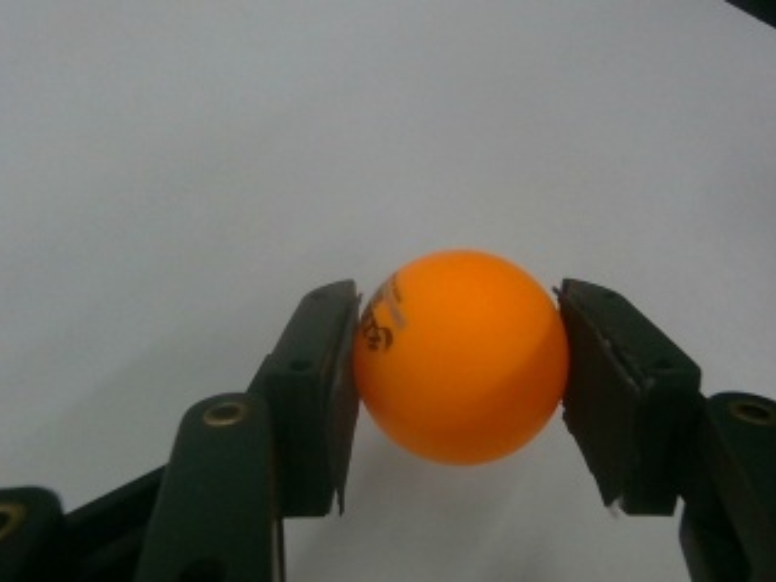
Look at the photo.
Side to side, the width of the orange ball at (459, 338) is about 1.3 inches.
